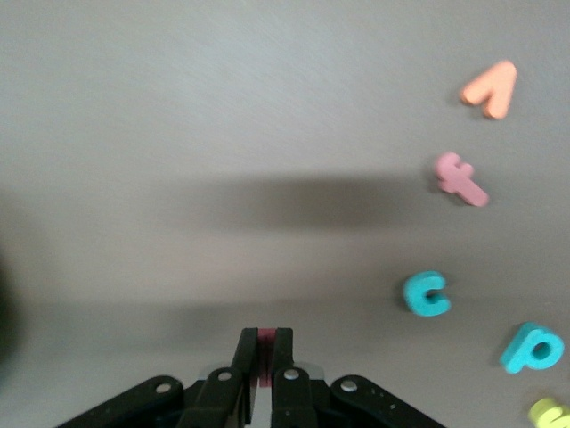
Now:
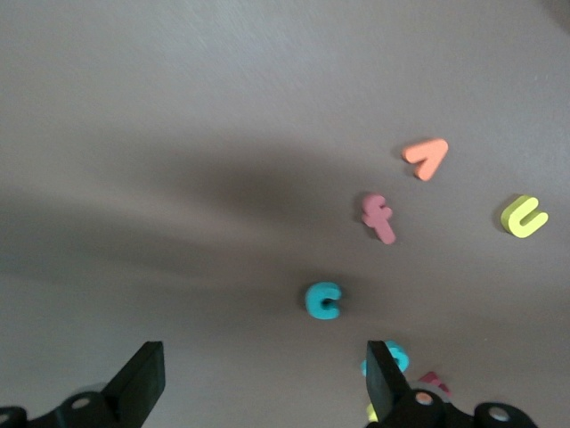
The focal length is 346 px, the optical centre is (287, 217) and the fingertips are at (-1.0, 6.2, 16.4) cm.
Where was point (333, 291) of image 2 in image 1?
[434, 279]
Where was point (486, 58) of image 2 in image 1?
out of view
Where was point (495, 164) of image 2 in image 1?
out of view
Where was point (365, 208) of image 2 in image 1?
[439, 173]
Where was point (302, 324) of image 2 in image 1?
[411, 327]
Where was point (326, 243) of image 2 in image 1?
[406, 227]
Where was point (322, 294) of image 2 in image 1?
[423, 287]
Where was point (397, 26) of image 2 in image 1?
out of view
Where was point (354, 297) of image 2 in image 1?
[461, 280]
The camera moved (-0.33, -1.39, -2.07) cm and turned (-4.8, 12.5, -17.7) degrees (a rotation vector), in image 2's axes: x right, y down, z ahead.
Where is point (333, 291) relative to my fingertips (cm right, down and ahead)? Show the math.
Match in image 1: (434, 279)
Lens distortion: small
Without the rotation = (434, 279) rotated by (4.8, -12.5, 17.7) degrees = (332, 275)
Parallax in y = 275 - 291 = -16 px
Pixels from centre = 275 - 217 = 58 px
Depth = (focal length · move down - pixels from centre · move ahead) / parallax = (346 · (-1.39) - 58 · (-2.07)) / (-16) = (-480.94 - (-120.06)) / (-16) = -360.88 / (-16) = 22.6 cm
Right of the camera = (x - centre x) · depth / focal length = (333 - 287) · 22.6 / 346 = 3.0 cm
Down from the camera = (y - centre y) · depth / focal length = (291 - 217) · 22.6 / 346 = 4.8 cm
Offset = (right, down, depth) - fingertips = (3.0, 4.8, 22.6) - (-1.0, 6.2, 16.4) = (4.0, -1.4, 6.2) cm
Between the fingers? no
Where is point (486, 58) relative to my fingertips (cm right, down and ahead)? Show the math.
Match in image 1: out of view, so can't triangulate
Depth by eye ≈ 19.3 cm
Right of the camera ≈ 11.2 cm
Down from the camera ≈ -9.0 cm
Offset = (right, down, depth) - fingertips = (11.2, -9.0, 19.3) - (-1.0, 6.2, 16.4) = (12.2, -15.2, 2.9) cm
Between the fingers? no
